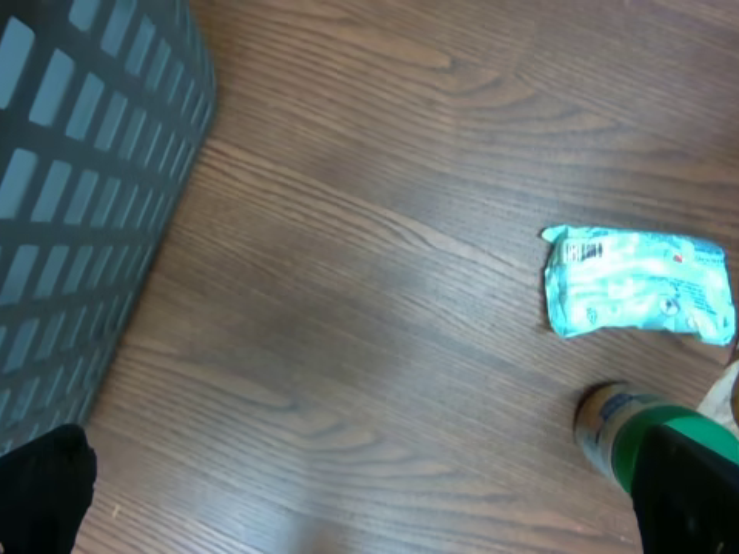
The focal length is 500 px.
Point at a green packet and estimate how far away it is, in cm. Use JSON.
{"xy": [639, 279], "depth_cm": 33.8}
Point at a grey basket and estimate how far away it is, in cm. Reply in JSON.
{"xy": [3, 231], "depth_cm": 17.9}
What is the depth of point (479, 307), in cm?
37.5
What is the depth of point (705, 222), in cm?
36.2
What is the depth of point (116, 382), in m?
0.40
